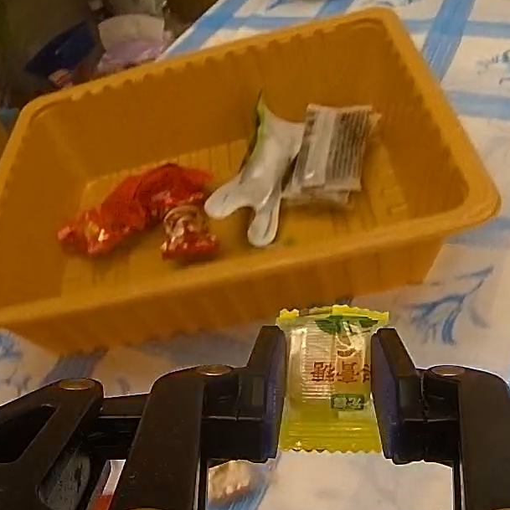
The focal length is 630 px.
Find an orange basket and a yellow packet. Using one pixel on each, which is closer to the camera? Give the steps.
Orange basket: pixel (187, 110), depth ≈ 42.7 cm
Yellow packet: pixel (327, 409), depth ≈ 12.5 cm
Comparison: 12.5 < 42.7
Closer to the camera: yellow packet
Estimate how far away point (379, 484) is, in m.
0.24
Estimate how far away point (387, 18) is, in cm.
40.3
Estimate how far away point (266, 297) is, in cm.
30.2
